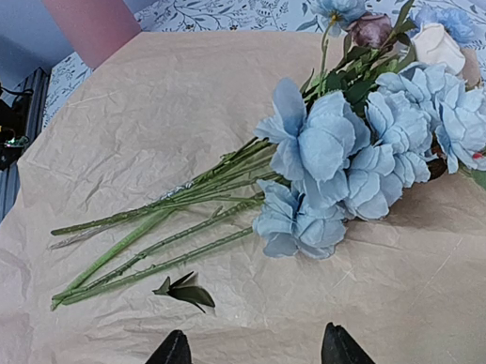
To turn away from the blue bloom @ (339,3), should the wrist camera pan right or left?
Left.
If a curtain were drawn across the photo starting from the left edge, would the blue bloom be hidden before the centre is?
No.
